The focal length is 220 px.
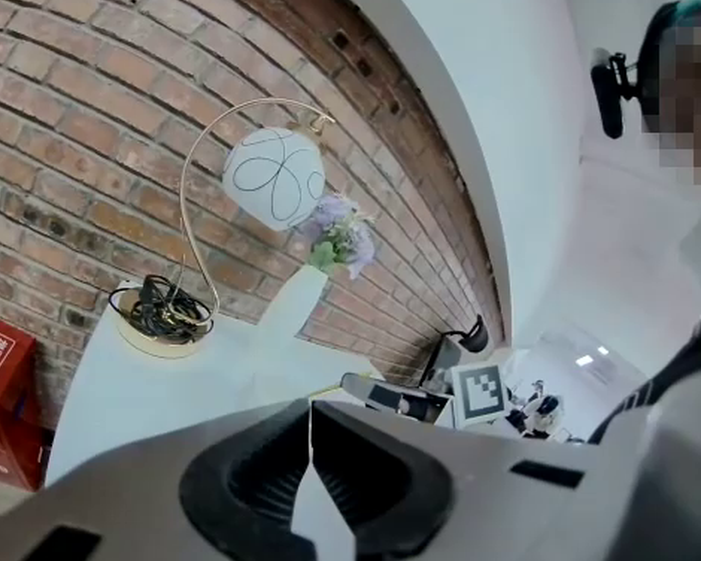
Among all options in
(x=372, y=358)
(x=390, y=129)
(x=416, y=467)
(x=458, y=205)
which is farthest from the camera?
(x=372, y=358)

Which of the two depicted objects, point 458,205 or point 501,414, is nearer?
point 501,414

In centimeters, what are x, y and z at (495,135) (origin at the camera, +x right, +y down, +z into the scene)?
(40.3, -38.7, 51.6)

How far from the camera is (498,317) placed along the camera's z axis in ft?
6.16

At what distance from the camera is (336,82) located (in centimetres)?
38.2

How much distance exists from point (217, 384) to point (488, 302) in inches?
65.53

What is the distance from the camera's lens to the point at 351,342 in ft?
2.56

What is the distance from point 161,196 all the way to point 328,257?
0.32m

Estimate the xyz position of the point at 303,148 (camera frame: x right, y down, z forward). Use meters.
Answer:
(-0.050, -0.154, 0.238)

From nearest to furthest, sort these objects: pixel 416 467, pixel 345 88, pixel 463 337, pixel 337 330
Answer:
pixel 416 467 < pixel 345 88 < pixel 337 330 < pixel 463 337

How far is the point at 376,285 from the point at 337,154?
1.329 ft

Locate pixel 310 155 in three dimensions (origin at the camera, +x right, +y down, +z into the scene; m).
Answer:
(-0.043, -0.148, 0.245)

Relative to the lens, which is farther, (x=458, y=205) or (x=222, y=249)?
(x=458, y=205)

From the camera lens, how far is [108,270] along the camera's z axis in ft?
0.90

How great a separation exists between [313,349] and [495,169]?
0.74 meters

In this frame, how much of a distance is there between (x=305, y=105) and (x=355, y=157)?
23.2 centimetres

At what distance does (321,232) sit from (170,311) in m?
0.27

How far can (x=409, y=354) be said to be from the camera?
1110 millimetres

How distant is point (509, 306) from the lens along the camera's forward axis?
4.730ft

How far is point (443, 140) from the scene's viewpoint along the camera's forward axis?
2.005ft

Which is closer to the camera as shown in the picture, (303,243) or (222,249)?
(222,249)

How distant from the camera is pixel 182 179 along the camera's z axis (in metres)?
0.25

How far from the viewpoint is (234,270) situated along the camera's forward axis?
17.08 inches
